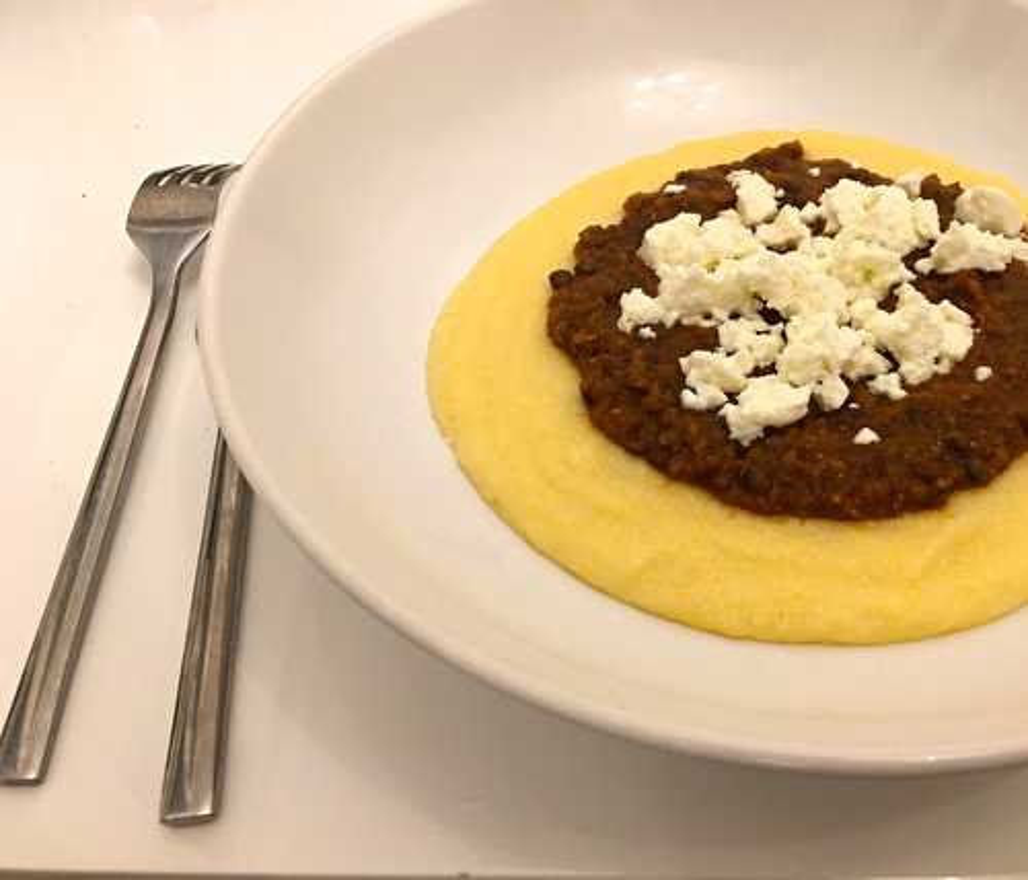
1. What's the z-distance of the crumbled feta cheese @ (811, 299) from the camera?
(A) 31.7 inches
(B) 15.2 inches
(B)
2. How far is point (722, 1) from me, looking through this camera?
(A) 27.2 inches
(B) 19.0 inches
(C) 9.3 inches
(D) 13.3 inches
(B)
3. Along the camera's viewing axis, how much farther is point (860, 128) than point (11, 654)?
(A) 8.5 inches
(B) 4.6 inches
(B)
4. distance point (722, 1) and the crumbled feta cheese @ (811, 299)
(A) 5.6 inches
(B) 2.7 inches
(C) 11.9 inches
(A)
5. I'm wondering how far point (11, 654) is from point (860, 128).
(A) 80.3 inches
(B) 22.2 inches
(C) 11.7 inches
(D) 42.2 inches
(C)
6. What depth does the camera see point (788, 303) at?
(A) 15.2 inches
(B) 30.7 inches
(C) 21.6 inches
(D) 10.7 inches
(A)
